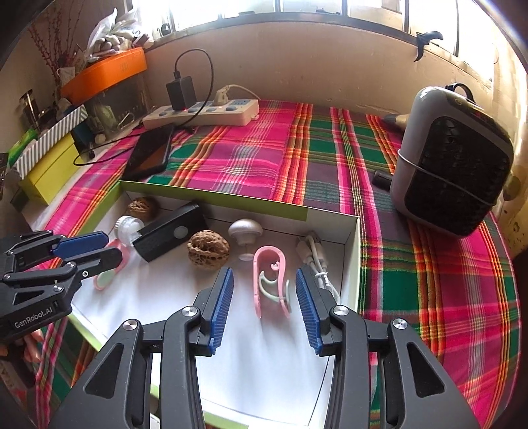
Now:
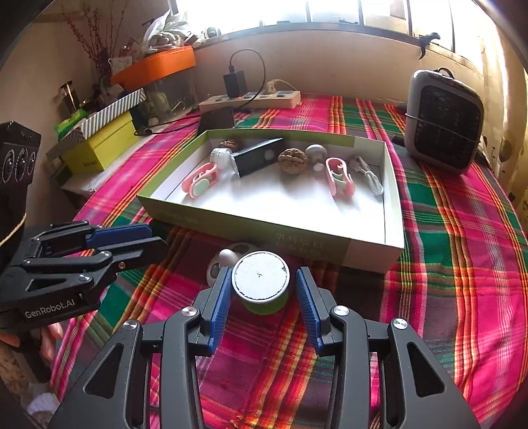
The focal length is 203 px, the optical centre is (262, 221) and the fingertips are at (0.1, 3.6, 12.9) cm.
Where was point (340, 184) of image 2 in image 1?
[269, 302]
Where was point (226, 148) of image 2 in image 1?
[133, 218]
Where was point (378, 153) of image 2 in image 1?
[345, 230]
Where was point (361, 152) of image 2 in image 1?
[317, 227]
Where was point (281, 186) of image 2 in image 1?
[193, 286]
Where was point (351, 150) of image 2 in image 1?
[302, 225]
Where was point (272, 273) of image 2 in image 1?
out of view
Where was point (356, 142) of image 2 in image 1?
[311, 214]
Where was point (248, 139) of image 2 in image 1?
[165, 197]
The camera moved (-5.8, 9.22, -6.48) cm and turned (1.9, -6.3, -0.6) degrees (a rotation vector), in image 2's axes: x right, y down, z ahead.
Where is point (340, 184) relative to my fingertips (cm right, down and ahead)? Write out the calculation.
Match in image 1: (269, 302)
Lens distortion: small
Without the rotation = (269, 302) rotated by (-1.9, 6.3, 0.6) degrees = (291, 311)
Parallax in y = 311 - 184 = 127 px
Pixels from centre = 311 - 221 = 90 px
Depth = (focal length * move down - pixels from centre * move ahead) / parallax = (203 * 9.22 - 90 * (-6.48)) / 127 = (1871.66 - (-583.2)) / 127 = 2454.86 / 127 = 19.3 cm
Right of the camera ~ 7.8 cm
Down from the camera ~ -3.7 cm
Offset = (right, down, depth) - fingertips = (7.8, -3.7, 19.3) - (0.1, 3.6, 12.9) = (7.7, -7.3, 6.4) cm
Between the fingers? no
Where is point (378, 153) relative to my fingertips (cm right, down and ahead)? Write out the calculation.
Match in image 1: (345, 230)
Lens distortion: too large to triangulate
Estimated depth ~ 20.1 cm
Right of the camera ~ 13.6 cm
Down from the camera ~ -8.0 cm
Offset = (right, down, depth) - fingertips = (13.6, -8.0, 20.1) - (0.1, 3.6, 12.9) = (13.5, -11.6, 7.2) cm
Between the fingers? no
